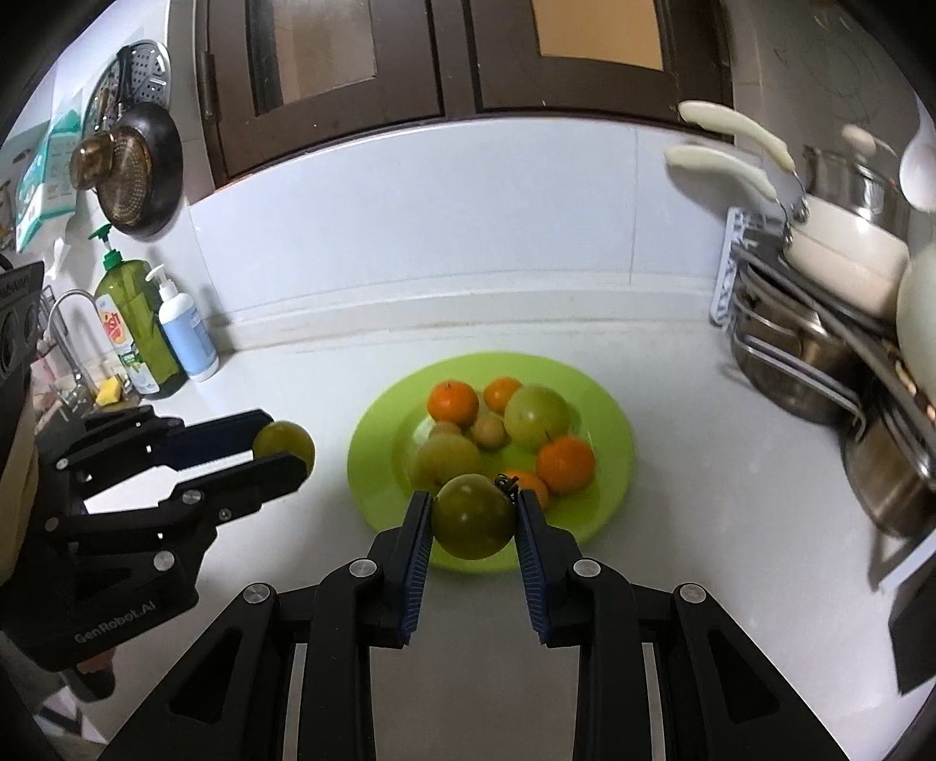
The width of the orange located at 567,460 is 3.9 centimeters.
Checking the orange located at 567,460 against the lime-green plate, the one with less depth is the orange.
